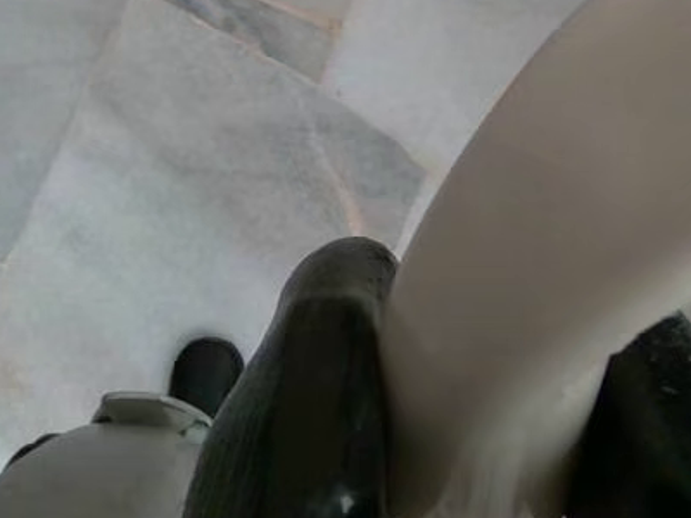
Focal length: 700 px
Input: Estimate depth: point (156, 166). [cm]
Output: 64.4 cm
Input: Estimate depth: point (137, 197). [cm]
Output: 64.4 cm
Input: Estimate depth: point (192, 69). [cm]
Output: 64.4 cm
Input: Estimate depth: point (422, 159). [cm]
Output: 65.7 cm
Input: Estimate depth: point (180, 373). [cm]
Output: 63.7 cm
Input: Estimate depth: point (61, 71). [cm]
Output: 63.9 cm
